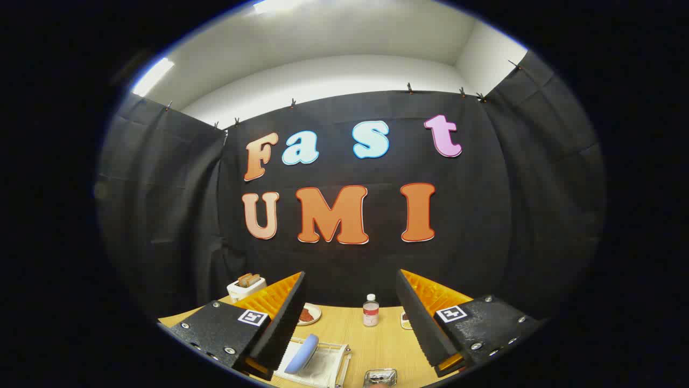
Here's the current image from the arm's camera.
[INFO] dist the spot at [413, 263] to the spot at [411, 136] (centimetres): 65.7
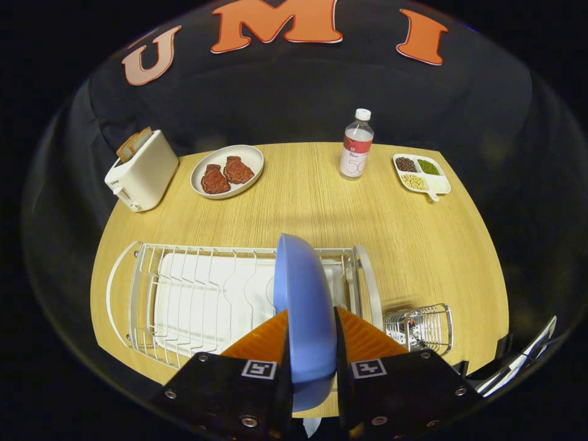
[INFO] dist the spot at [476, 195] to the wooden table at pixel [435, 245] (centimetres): 70.7
